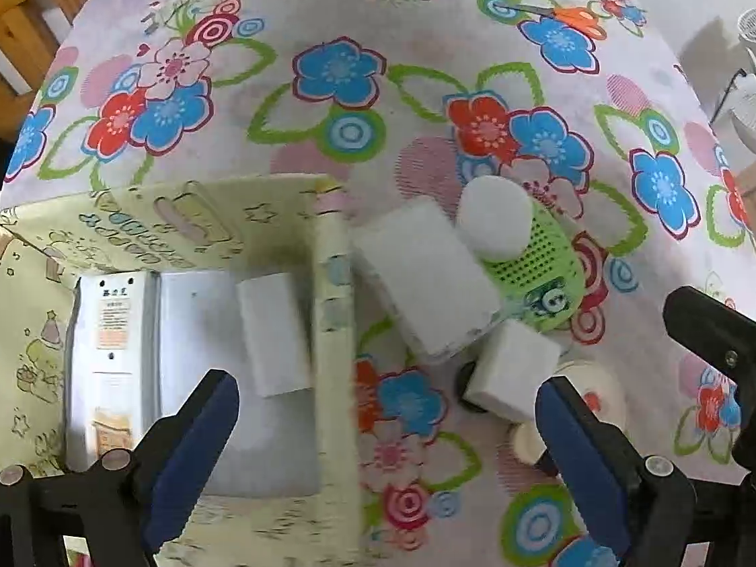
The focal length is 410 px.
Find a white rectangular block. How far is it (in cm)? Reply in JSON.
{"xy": [273, 325], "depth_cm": 18.6}
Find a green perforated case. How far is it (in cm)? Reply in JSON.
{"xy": [546, 280], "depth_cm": 24.9}
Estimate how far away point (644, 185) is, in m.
0.29
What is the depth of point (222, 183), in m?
0.15
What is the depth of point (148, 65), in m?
0.30
